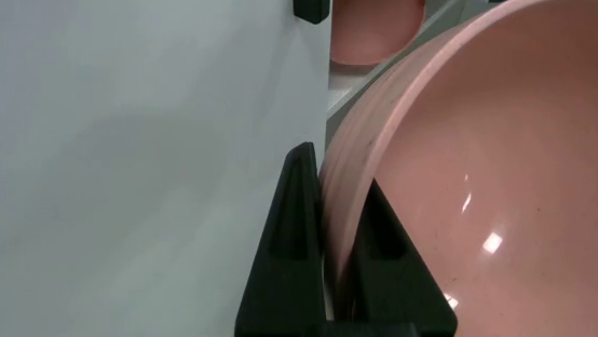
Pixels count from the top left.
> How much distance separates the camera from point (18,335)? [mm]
Approx. 192 millimeters.
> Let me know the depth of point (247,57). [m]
Approx. 0.228 meters.
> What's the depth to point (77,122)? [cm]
Approx. 15.9 centimeters.
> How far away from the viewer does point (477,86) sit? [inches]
Approx. 5.7 inches.
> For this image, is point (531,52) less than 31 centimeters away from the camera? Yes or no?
Yes.
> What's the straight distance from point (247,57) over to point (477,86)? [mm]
Approx. 141 millimeters.
